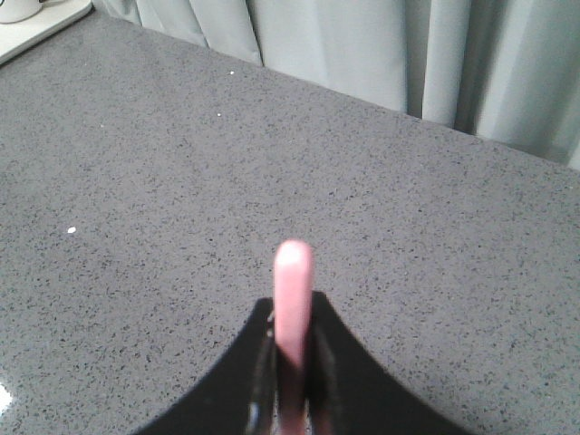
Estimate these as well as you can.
Which is farther out, the spot at (456,278) or the chopstick at (294,290)?
spot at (456,278)
As seen in the photo, which lies farther from the camera: the spot at (141,14) or the spot at (25,416)?
spot at (141,14)
Which is at less depth: the spot at (32,393) or the spot at (287,182)?
spot at (32,393)
Please tell me the depth of the spot at (404,81) as seen from the camera. (in cm) Number only.
46.2
quick q: the spot at (406,104) under 20cm from the cam? Reply YES or NO.
NO
